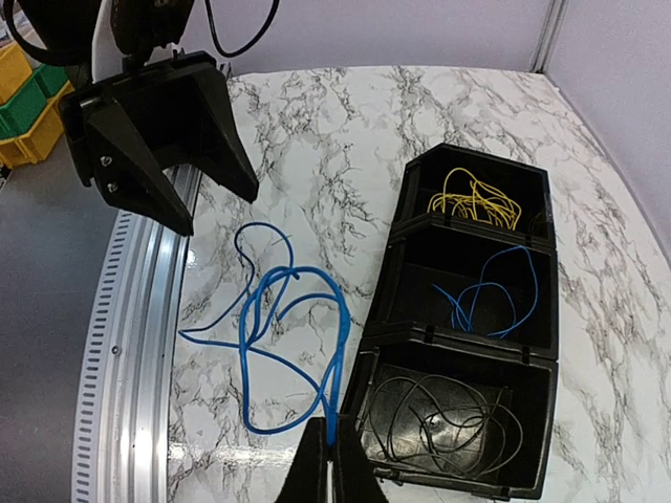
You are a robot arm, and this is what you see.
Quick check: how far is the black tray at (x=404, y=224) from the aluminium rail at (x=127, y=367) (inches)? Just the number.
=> 13.7
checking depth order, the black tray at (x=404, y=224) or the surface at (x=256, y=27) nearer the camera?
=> black tray at (x=404, y=224)
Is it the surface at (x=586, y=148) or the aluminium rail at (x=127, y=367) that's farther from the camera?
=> surface at (x=586, y=148)
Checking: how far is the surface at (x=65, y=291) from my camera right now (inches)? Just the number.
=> 16.1
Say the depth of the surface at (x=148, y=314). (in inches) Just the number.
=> 15.3
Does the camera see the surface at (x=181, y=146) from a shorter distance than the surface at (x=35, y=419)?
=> Yes
